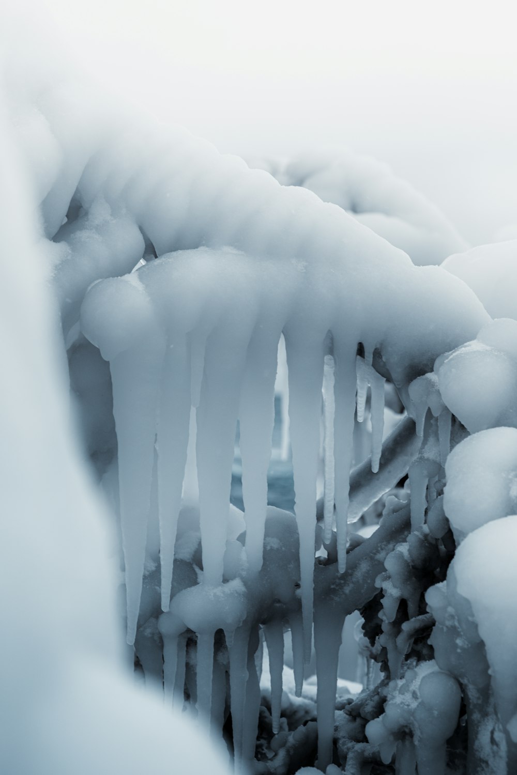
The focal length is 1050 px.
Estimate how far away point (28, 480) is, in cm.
93.2
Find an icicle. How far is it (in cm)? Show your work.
Location: (306, 456)
Edges: (304, 338), (306, 659)
Span in pixels = √((306 - 304)² + (659 - 338)²) = 321 px
Real span ≈ 32.7 cm
Depth = focal length · real span / span in pixels = 1050 · 32.7 / 321 = 107.0 cm
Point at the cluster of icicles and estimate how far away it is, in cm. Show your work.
Location: (201, 404)
Edges: (216, 252), (251, 756)
Span in pixels = √((251 - 216)² + (756 - 252)²) = 505 px
Real span ≈ 50.8 cm
Depth = focal length · real span / span in pixels = 1050 · 50.8 / 505 = 105.6 cm
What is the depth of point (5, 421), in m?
0.935
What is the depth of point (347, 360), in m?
1.075
